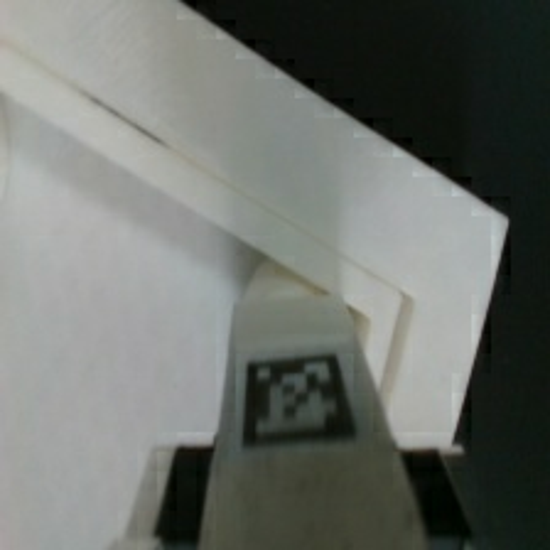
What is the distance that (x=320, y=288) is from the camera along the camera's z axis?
10.9cm

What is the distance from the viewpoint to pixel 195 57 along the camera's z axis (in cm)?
9.8

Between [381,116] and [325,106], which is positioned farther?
[381,116]

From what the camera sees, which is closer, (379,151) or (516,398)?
(379,151)

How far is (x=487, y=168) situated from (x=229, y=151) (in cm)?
8.8

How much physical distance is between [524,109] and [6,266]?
0.580 ft

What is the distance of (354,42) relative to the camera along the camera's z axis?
0.125 meters

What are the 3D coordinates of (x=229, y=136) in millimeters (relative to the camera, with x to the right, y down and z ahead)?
(-13, -20, 101)

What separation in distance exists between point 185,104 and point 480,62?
9.4 centimetres

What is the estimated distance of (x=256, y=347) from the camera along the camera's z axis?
0.083 m

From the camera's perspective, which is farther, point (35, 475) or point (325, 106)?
point (35, 475)

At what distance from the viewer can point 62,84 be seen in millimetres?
99

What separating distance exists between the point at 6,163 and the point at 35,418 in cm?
5.2

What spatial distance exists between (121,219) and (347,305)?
7.7cm

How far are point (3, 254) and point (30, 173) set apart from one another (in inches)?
0.76

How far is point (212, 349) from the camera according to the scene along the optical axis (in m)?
0.138

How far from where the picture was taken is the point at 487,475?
0.146 metres

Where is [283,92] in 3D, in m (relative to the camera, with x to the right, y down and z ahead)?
(0.001, -0.026, 0.099)

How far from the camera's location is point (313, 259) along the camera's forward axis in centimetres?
10.6

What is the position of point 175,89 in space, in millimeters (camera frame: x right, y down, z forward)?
(-26, -26, 99)

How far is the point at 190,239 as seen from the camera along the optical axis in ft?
0.435
